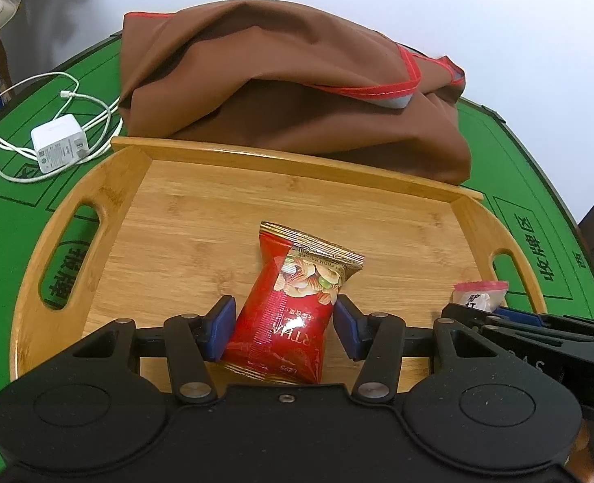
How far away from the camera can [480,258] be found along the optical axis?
24.5 centimetres

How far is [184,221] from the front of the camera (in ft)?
0.686

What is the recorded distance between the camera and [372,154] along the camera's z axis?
0.869 feet

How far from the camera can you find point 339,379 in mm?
161

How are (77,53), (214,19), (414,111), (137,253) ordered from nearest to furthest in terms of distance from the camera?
1. (137,253)
2. (214,19)
3. (414,111)
4. (77,53)

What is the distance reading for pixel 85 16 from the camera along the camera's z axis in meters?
0.481

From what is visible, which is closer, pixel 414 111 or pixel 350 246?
pixel 350 246

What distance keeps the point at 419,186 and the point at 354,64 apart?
13.2 cm

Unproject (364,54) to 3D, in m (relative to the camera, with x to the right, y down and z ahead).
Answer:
(0.066, -0.176, 0.245)

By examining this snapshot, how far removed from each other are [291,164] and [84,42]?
795 mm

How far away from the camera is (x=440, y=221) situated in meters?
0.270

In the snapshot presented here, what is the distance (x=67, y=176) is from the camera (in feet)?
0.731

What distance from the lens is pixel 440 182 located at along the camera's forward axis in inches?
11.16

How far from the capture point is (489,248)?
24.3 centimetres

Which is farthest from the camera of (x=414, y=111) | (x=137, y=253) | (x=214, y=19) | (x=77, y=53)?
(x=77, y=53)

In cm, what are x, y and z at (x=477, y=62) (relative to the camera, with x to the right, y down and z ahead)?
(45.4, -43.5, 55.6)

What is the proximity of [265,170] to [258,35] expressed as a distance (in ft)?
0.409

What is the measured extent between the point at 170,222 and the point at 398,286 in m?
0.172

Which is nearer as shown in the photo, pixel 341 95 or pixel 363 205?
pixel 341 95

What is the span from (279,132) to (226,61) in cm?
7.8

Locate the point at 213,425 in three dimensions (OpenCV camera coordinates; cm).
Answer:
(-1.6, 3.6, 5.0)

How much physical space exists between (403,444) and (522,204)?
1.532 feet

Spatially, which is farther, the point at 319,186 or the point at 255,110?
the point at 319,186
